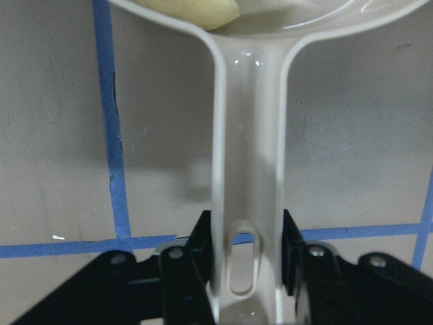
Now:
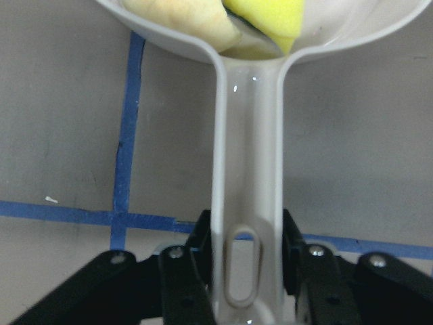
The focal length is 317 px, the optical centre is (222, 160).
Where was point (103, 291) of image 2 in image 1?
on the gripper
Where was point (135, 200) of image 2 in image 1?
[136, 226]
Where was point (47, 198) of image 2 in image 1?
[53, 236]
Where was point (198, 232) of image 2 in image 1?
on the gripper
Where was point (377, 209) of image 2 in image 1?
[364, 198]
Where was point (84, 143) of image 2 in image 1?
[76, 183]
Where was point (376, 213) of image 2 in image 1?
[363, 202]
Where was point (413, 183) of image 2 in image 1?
[398, 169]
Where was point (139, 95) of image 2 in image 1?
[120, 129]
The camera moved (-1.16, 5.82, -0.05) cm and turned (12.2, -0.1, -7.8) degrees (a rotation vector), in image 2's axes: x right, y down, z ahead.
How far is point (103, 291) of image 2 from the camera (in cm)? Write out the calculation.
Same point in image 1: it moves with the camera, so can't triangulate
Depth ≈ 9.2 cm
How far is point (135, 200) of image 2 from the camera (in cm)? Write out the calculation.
Same point in image 1: (136, 226)
Lens distortion: small
Without the rotation = (136, 226) rotated by (-12.2, 0.1, 7.8) degrees = (117, 287)
Parallax in y = 287 − 200 = 87 px
Pixels from centre = 287 − 160 = 127 px
Depth = (focal length × move down − pixels from centre × move ahead) ÷ parallax = (317 × 5.82 − 127 × (-0.05)) ÷ 87 = (1844.94 − (-6.35)) ÷ 87 = 1851.29 ÷ 87 = 21.3 cm
